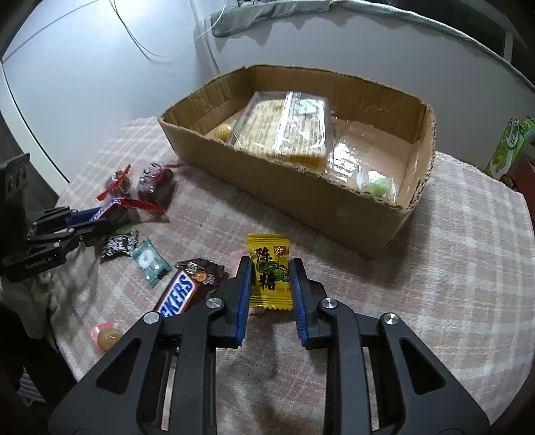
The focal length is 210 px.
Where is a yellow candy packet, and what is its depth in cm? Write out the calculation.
Location: (269, 271)
Edges: (267, 233), (271, 309)
Span in pixels = √((271 − 267)² + (309 − 233)²) = 76 px
Real span ≈ 4.9 cm
Depth = focal length × real span ÷ span in pixels = 210 × 4.9 ÷ 76 = 13.5 cm
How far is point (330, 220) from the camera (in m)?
0.128
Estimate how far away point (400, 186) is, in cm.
16.2
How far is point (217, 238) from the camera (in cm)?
16.7
